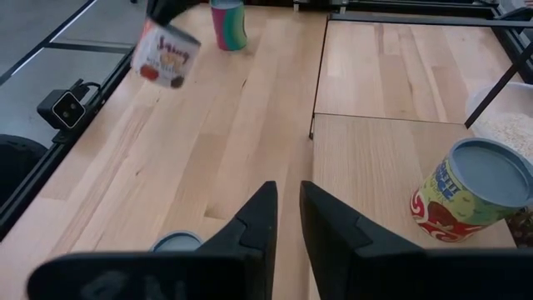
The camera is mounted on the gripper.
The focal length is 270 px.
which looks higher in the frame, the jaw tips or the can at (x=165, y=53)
the can at (x=165, y=53)

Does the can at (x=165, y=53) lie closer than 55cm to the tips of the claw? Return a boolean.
true

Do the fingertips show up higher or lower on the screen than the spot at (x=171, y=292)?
higher

